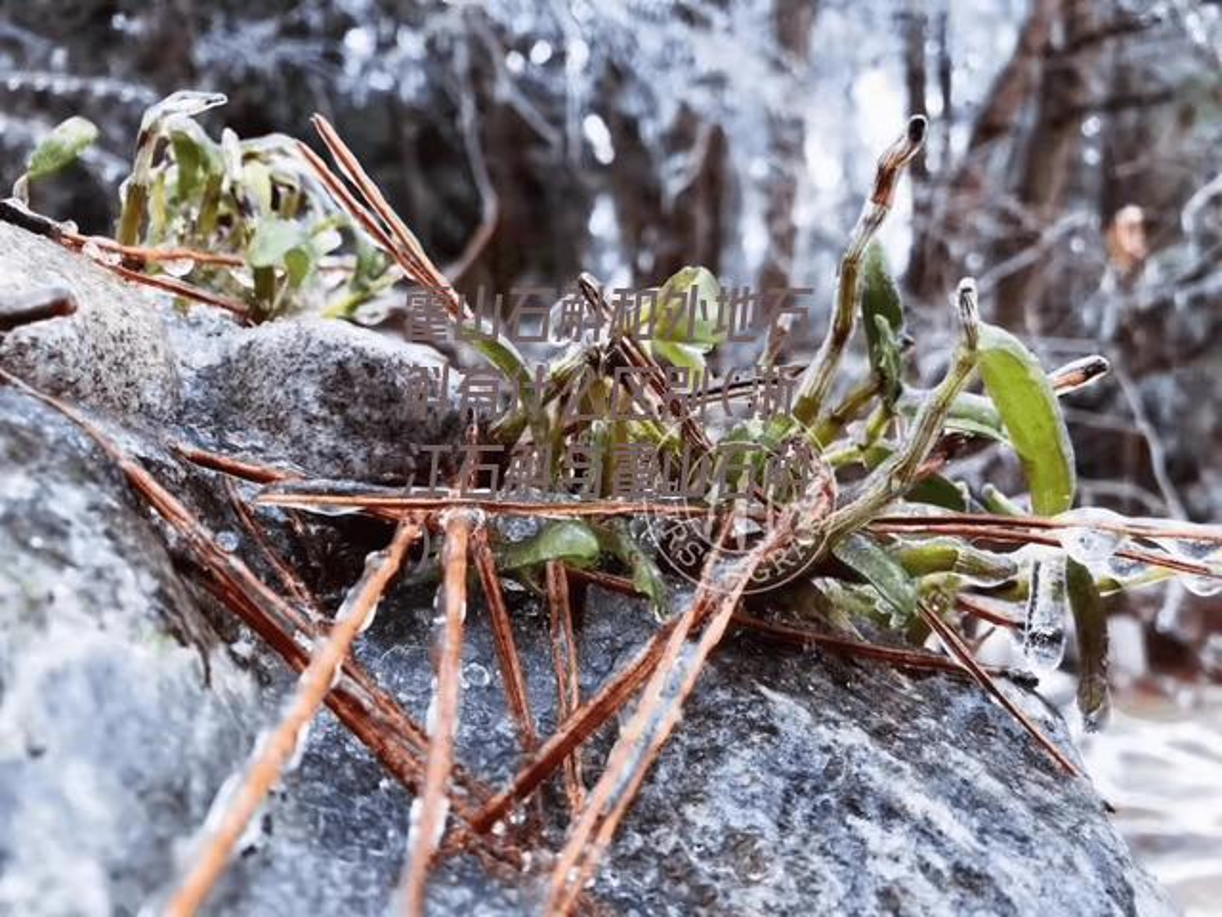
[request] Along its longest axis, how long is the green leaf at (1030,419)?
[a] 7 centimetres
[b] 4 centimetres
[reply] [b]
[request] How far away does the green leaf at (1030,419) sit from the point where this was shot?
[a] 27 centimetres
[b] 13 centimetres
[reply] [a]
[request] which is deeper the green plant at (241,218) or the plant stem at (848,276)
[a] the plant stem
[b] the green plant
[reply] [b]
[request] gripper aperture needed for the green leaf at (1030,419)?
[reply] 1 centimetre
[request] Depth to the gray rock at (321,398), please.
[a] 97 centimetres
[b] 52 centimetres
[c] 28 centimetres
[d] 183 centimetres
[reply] [c]
